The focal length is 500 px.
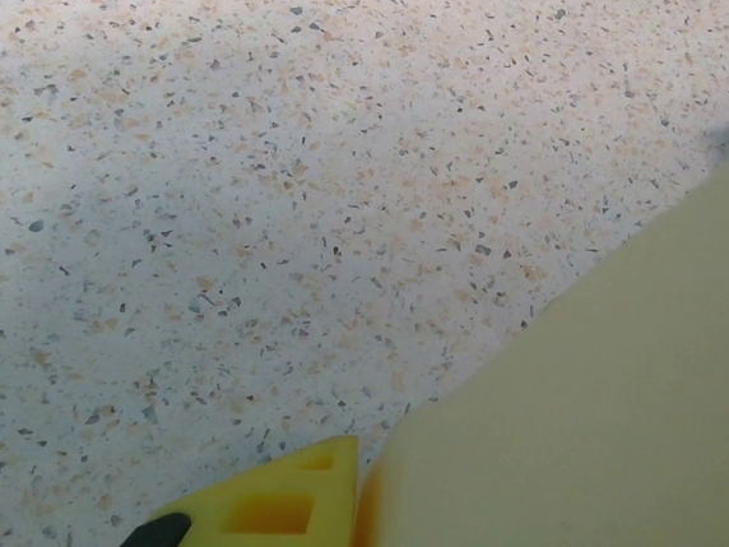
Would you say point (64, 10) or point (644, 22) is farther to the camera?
point (644, 22)

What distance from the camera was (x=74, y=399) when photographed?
0.112 metres

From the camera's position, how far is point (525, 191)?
162 millimetres

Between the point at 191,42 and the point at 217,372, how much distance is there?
0.107m

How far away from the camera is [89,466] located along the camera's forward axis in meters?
0.107

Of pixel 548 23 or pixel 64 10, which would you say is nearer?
pixel 64 10

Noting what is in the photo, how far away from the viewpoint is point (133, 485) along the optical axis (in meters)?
0.108

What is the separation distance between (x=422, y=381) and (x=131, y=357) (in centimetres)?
7.2

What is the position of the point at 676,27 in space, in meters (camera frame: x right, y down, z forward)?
(0.136, -0.108, 0.216)

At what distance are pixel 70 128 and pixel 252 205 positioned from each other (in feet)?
0.181

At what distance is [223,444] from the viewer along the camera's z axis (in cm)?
11.5

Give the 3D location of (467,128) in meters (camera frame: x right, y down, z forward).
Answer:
(0.035, -0.049, 0.168)

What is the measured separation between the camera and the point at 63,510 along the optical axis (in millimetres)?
103

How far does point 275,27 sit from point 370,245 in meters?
0.086

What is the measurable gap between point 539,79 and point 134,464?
18.0 cm

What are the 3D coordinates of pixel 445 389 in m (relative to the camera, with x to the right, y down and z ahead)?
(0.021, 0.031, 0.130)

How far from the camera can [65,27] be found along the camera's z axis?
0.151 meters

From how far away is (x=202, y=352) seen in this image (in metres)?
0.122

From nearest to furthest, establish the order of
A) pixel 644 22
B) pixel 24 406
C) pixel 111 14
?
1. pixel 24 406
2. pixel 111 14
3. pixel 644 22

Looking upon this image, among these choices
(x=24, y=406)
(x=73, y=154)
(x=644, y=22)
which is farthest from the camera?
(x=644, y=22)

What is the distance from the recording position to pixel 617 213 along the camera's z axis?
167mm

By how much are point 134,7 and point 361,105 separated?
79 mm

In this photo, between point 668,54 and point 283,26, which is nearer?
point 283,26
